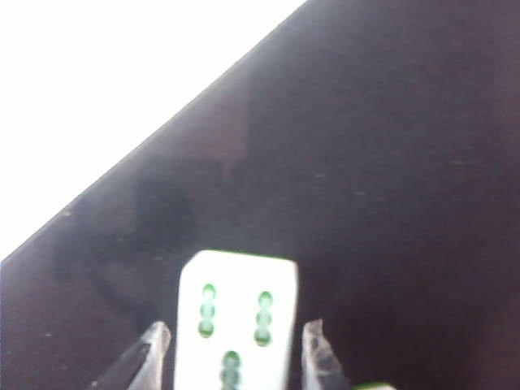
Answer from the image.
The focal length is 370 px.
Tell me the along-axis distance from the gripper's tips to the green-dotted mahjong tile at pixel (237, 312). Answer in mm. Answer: 13 mm
